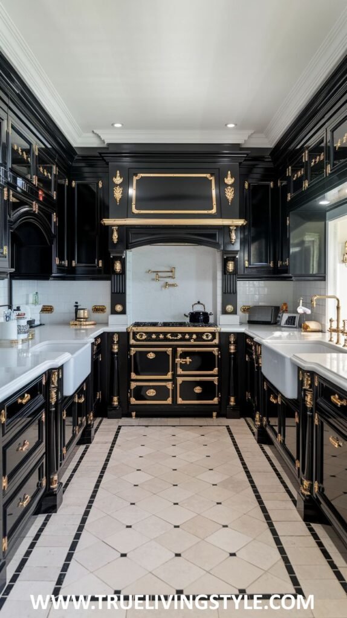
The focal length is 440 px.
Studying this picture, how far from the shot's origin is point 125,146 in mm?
4316

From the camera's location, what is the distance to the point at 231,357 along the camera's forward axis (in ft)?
14.2

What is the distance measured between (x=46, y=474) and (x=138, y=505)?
1.87ft

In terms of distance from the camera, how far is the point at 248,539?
2225mm

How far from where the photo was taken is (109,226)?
14.1 ft

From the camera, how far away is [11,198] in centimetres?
284

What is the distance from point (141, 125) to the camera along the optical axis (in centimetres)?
407

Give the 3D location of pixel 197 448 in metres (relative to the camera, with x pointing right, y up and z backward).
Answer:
(0.19, -1.12, -3.53)

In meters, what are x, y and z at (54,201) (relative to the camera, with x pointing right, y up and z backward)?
(-1.06, 0.96, -3.88)

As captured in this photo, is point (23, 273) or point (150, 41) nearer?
point (150, 41)

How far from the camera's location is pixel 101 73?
3.09 metres

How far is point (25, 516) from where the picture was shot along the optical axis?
82.7 inches

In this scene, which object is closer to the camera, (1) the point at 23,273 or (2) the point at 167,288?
(1) the point at 23,273

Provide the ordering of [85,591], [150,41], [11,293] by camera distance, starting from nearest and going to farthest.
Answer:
[85,591] → [150,41] → [11,293]

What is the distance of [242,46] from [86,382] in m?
2.64

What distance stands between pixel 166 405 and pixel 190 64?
117 inches

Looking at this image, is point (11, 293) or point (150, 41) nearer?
point (150, 41)

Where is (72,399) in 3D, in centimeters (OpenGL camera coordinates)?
(-69, -62, -298)

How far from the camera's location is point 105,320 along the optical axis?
15.7 feet

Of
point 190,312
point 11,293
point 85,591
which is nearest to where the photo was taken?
point 85,591

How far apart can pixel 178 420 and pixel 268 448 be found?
1.08 meters

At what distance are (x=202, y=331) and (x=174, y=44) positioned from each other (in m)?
2.46

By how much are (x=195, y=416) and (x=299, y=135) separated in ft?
9.10
